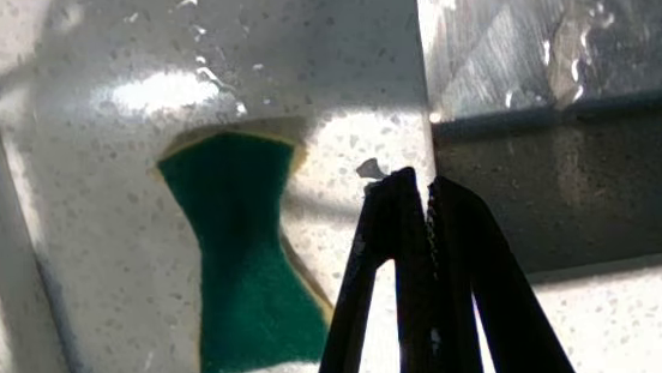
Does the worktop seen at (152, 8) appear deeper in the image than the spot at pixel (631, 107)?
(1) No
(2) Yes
1
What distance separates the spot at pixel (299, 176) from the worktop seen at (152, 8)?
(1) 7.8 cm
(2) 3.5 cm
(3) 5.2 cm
1
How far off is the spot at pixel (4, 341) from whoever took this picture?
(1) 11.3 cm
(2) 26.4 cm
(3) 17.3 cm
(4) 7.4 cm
2
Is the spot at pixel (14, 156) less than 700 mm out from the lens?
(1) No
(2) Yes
2
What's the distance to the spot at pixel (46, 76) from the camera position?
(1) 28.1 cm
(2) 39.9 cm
1
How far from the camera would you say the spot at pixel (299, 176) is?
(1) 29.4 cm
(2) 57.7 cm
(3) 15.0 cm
1
